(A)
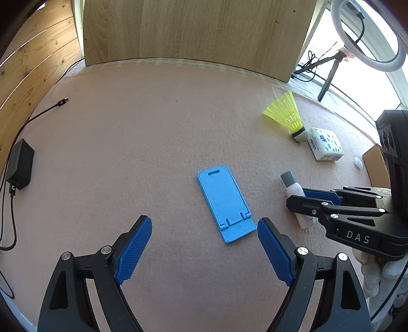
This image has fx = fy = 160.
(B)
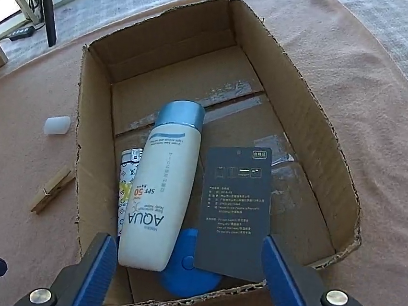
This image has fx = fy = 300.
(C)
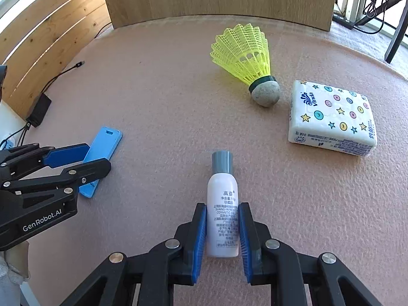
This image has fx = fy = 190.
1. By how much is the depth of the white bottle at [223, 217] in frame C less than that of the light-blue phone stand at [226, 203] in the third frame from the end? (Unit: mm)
45
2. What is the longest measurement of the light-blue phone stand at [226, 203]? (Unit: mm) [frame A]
78
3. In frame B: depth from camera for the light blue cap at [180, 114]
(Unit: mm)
245
